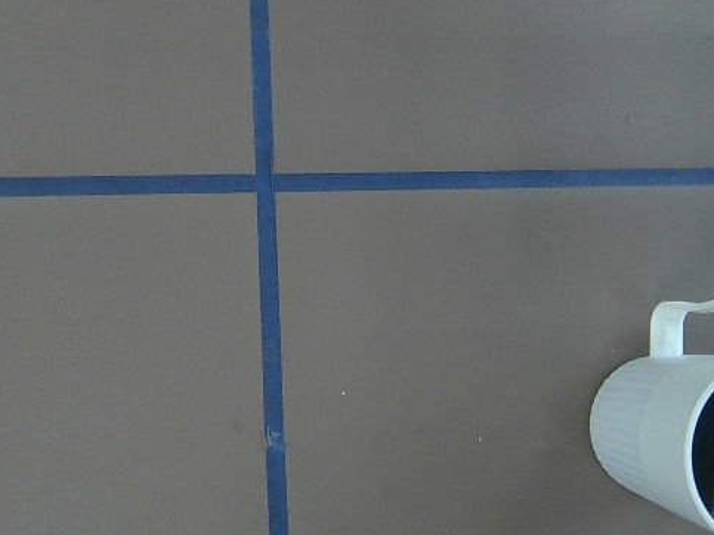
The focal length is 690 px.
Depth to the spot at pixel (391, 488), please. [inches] 14.0 in
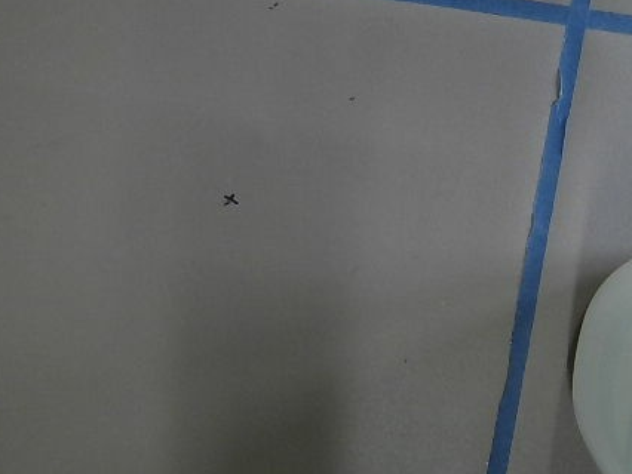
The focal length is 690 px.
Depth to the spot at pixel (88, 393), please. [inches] 15.5 in
